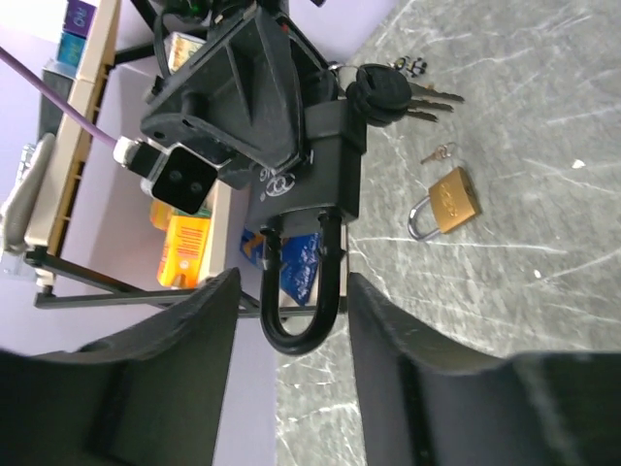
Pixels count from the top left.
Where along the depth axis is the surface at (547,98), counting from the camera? As far as I can tell, the surface at (547,98) is 37.8 cm from the camera.
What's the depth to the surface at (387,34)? The distance between the lens and the surface at (387,34) is 64.7 cm.
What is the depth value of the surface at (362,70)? Along the camera's viewing axis, the surface at (362,70) is 18.1 cm out.
